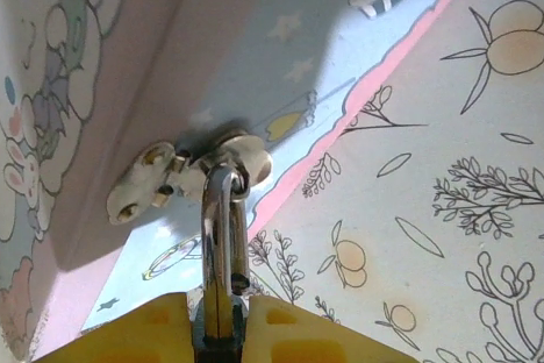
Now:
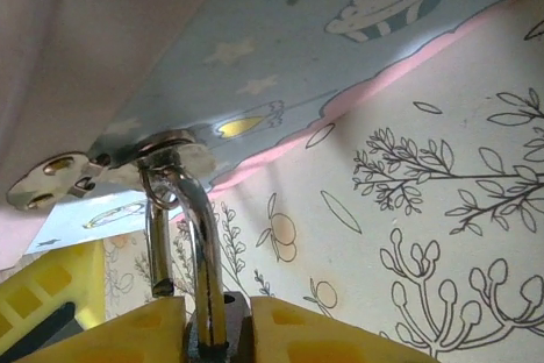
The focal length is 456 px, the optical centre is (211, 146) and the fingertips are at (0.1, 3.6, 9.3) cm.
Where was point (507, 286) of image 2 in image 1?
out of view
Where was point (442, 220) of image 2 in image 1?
[536, 243]
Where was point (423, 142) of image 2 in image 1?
[513, 170]
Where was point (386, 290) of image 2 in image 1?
[473, 311]
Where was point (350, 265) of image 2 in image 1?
[431, 288]
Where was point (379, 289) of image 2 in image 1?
[465, 310]
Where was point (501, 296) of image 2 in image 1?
out of view
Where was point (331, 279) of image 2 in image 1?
[409, 303]
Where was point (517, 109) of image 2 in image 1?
out of view
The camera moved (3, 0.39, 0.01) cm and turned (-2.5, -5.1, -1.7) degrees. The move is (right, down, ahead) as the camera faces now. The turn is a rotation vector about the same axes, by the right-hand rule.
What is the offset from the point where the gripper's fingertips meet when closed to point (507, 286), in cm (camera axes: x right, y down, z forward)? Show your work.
Same point in image 1: out of view, so can't triangulate
Depth ≈ 7.9 cm
Right of the camera = (x − centre x) × depth / focal length = (507 − 211) × 7.9 / 456 = 5.1 cm
Down from the camera = (y − centre y) × depth / focal length = (286 − 146) × 7.9 / 456 = 2.4 cm
Offset = (right, down, depth) − fingertips = (5.1, 2.4, 7.9) − (0.1, 3.6, 9.3) = (5.0, -1.2, -1.4) cm
Between the fingers? no
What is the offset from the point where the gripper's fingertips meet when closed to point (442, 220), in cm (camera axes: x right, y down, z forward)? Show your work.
Same point in image 1: (536, 243)
Lens distortion: small
Without the rotation = (536, 243) rotated by (2.5, 5.1, 1.7) degrees = (595, 239)
Shift in x = 595 − 442 = 153 px
Pixels from centre = 595 − 211 = 384 px
Depth = (focal length × move right − pixels from centre × move ahead) / shift = (456 × 3 − 384 × 0.01) / 153 = (1368 − 3.84) / 153 = 1364.16 / 153 = 8.9 cm
Right of the camera = (x − centre x) × depth / focal length = (442 − 211) × 8.9 / 456 = 4.5 cm
Down from the camera = (y − centre y) × depth / focal length = (220 − 146) × 8.9 / 456 = 1.4 cm
Offset = (right, down, depth) − fingertips = (4.5, 1.4, 8.9) − (0.1, 3.6, 9.3) = (4.4, -2.2, -0.4) cm
Between the fingers? no
